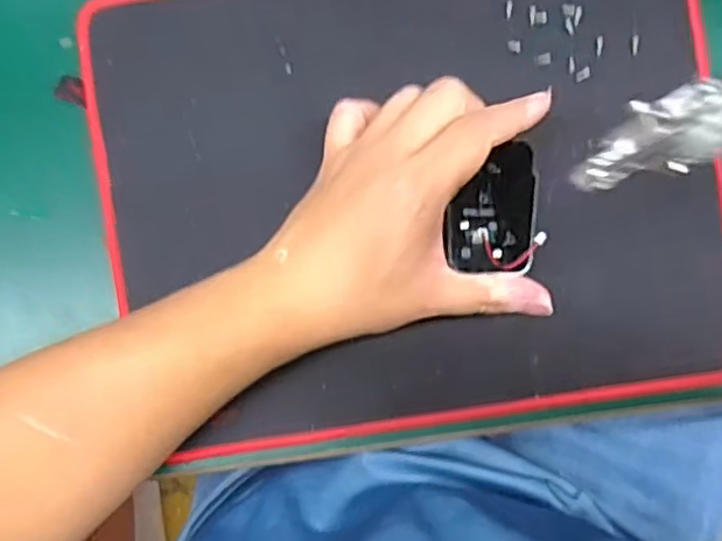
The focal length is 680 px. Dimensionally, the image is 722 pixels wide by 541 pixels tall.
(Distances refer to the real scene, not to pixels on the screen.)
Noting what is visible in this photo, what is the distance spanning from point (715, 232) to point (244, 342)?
0.272 m

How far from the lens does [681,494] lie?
1.627 ft

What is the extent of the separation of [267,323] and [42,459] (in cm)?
12.4

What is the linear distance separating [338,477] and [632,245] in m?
0.230

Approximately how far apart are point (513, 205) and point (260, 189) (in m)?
0.149

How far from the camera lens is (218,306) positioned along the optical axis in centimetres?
33.1

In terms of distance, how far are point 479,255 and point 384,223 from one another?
72 millimetres

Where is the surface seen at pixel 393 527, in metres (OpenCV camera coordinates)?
(0.019, 0.153, 0.391)

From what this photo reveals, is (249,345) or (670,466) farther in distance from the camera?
(670,466)

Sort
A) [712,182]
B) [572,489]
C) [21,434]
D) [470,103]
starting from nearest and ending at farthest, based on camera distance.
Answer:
[21,434], [470,103], [712,182], [572,489]

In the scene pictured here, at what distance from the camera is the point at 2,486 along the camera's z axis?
0.946 ft

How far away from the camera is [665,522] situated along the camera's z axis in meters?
0.491

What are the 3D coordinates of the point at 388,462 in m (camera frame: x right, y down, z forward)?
(0.018, 0.131, 0.451)

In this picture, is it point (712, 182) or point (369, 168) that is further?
point (712, 182)

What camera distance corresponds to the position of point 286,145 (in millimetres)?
421

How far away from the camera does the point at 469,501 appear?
41.7cm

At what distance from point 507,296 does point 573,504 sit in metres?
0.190

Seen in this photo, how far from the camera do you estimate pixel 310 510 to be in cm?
40.7

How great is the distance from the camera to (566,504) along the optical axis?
0.453m

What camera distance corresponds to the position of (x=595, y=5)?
41.1cm

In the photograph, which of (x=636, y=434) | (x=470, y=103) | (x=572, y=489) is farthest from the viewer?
(x=636, y=434)

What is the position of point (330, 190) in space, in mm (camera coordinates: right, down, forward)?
(-16, -39, 350)
